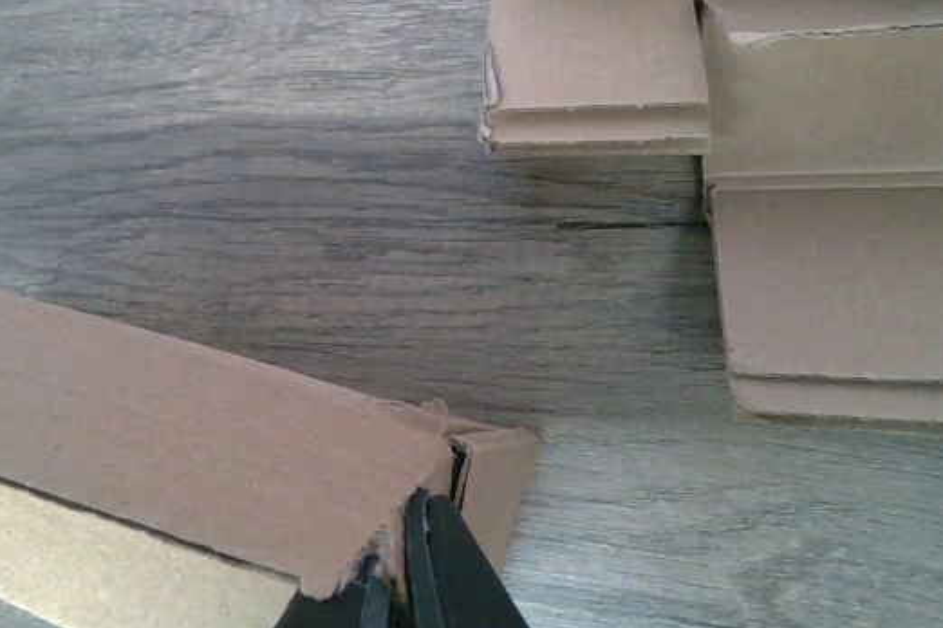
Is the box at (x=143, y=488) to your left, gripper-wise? Yes
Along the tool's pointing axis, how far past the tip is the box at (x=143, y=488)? 0.9 centimetres
